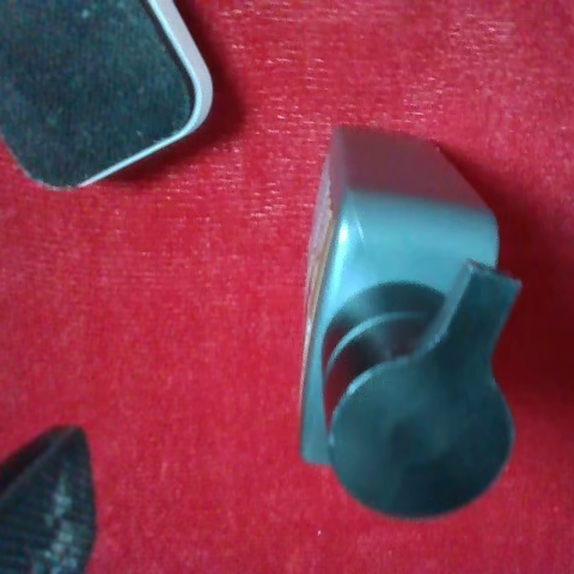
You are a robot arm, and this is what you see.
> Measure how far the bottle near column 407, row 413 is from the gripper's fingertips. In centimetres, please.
~1.2 cm
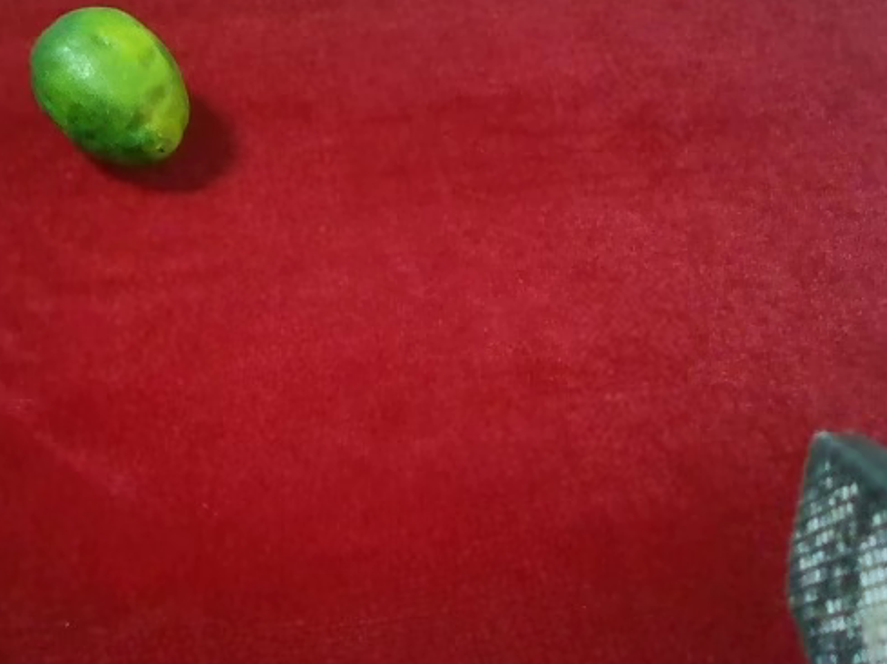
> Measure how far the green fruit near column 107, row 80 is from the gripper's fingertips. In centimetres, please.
~39.7 cm
